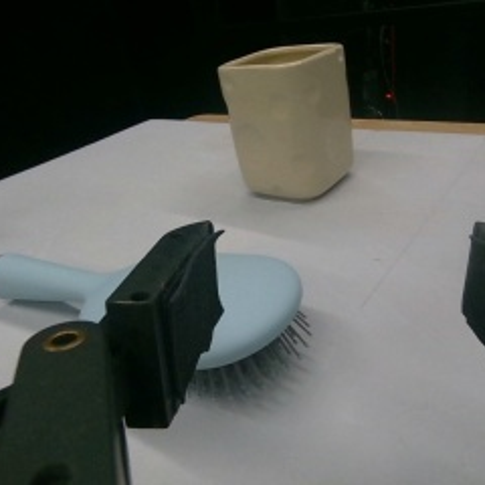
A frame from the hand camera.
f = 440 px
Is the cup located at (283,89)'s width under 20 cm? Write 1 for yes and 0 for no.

1

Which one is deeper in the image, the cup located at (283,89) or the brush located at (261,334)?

The cup is more distant.

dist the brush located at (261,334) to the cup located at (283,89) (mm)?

191 mm

